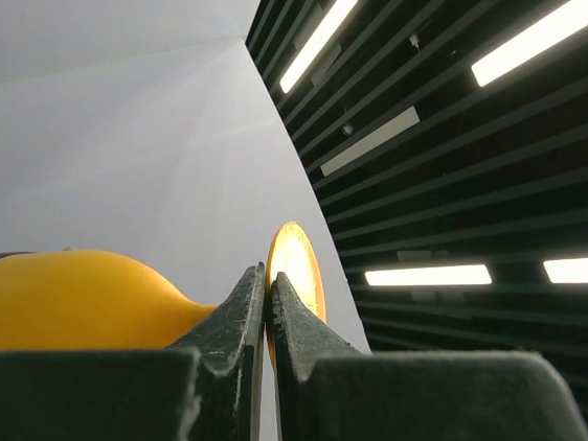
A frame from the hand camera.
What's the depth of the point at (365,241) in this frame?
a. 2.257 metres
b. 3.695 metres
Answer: b
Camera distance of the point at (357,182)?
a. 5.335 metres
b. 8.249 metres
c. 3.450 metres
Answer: c
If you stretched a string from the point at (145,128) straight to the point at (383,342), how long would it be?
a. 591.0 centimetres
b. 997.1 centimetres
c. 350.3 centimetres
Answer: c
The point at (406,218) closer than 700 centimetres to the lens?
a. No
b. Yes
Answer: b
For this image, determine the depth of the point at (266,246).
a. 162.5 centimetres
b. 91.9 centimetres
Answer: b
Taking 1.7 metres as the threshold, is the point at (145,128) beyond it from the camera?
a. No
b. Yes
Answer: a
